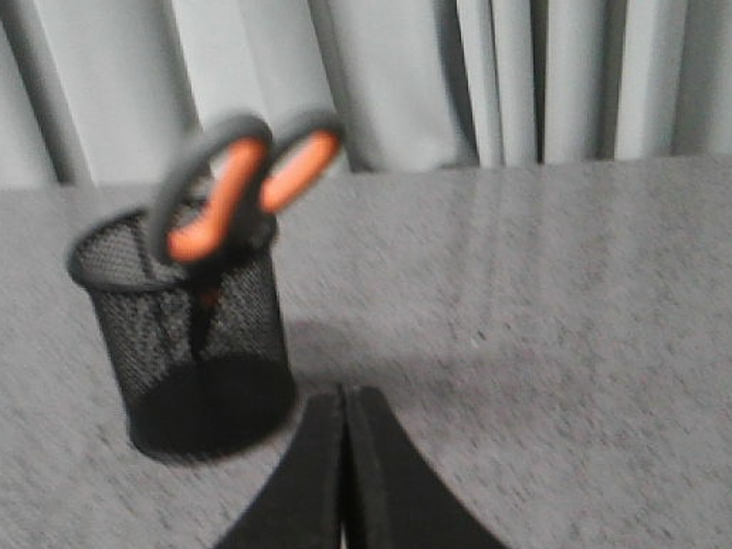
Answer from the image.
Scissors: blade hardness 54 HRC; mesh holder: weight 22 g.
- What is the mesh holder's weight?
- The mesh holder weighs 22 g.
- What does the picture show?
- A pair of scissors with grey and orange handles stands in a black mesh holder on a speckled grey surface.
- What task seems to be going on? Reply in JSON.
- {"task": "placing scissors in or taking them out of a mesh holder"}
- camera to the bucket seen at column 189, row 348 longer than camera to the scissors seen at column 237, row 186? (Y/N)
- Y
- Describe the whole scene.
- A black mesh cup stands on the left of a speckled grey surface, holding scissors with grey and orange handles. Dark gripper fingers reach in from the bottom edge. Pale, curtain-like folds hang across the background.
